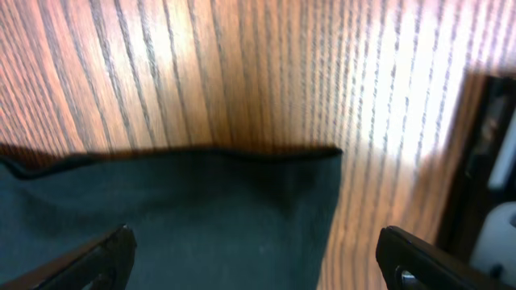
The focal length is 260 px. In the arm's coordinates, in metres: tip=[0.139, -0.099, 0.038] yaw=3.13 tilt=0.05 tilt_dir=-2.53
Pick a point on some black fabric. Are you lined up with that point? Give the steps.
Black fabric: at (226, 212)
Where the gripper would land: (252, 173)
Offset right in the picture ≈ -0.015 m
Offset up in the picture ≈ -0.025 m
Picture right, in the arm's axes = (cos(yaw), sin(yaw)) = (cos(3.13), sin(3.13)) = (-1.000, 0.012)
Picture up, in the arm's axes = (-sin(yaw), cos(yaw)) = (-0.012, -1.000)
Move = offset right × picture right + offset up × picture up = -0.015 × (-1.000, 0.012) + (-0.025) × (-0.012, -1.000) = (0.015, 0.025) m
Goal = tip + move = (0.139, -0.099) + (0.015, 0.025) = (0.154, -0.074) m
Length of the move = √(0.015² + 0.025²) = 0.029 m
Lined up (within 0.02 m)? 0.029 ≥ 0.02, so no
